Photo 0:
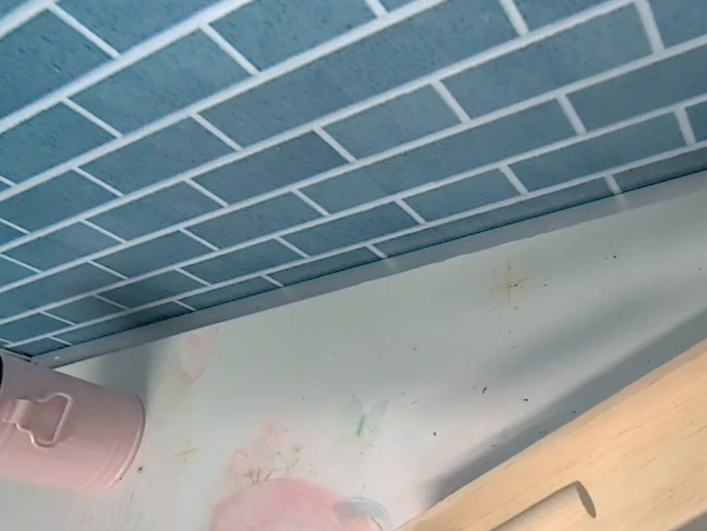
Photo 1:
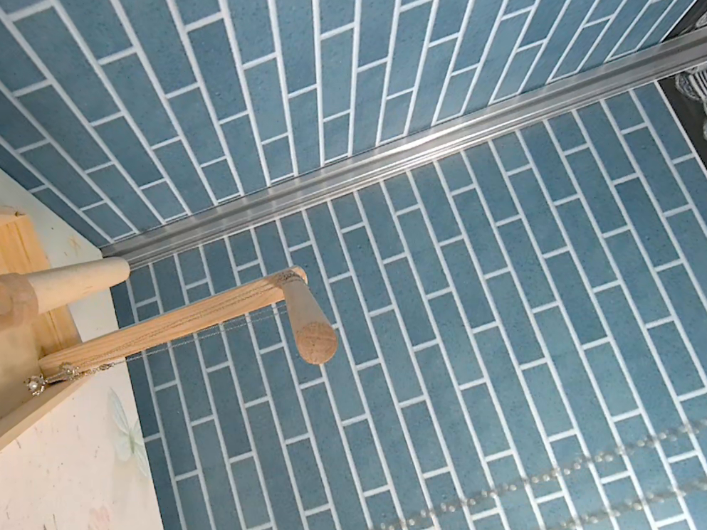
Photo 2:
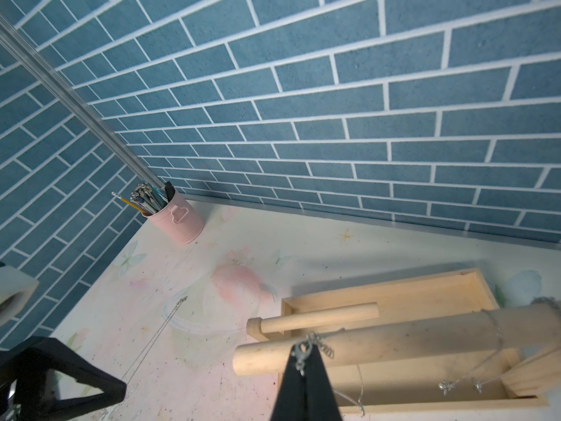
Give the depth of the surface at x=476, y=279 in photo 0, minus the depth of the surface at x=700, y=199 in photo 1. -266 mm
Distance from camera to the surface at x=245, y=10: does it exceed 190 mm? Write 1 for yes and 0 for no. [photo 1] 1
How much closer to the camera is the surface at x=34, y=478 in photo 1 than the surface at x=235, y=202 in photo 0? 216 mm
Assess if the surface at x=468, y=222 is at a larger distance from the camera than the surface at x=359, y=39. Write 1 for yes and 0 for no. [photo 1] 1
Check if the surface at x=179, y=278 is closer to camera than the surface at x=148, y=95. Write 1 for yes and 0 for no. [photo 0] 0
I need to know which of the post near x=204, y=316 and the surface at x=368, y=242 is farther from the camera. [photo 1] The surface at x=368, y=242
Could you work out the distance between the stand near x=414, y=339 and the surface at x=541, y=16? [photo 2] 285 mm
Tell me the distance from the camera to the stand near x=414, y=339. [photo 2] 127 mm
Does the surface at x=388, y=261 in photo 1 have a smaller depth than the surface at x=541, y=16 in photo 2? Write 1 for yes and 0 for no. 0
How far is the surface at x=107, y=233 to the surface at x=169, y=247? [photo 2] 249 mm
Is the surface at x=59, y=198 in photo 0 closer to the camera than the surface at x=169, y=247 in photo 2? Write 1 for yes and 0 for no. 1
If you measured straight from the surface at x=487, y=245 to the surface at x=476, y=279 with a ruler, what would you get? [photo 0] 27 mm
